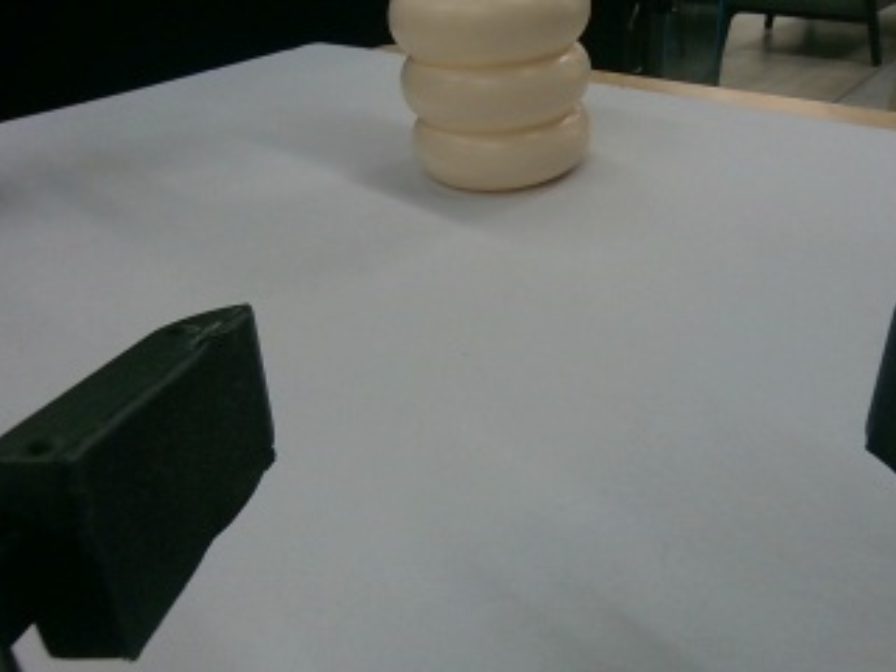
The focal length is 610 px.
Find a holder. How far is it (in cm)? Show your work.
Location: (502, 93)
Endpoints: (404, 96), (583, 96)
Apparent size = 583 - 404 = 179 px
Real size ~ 9.4 cm
Depth = focal length * real size / apparent size = 610 * 9.4 / 179 = 32.0 cm
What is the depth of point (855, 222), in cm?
27.8
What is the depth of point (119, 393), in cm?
6.4
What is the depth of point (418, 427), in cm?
19.4
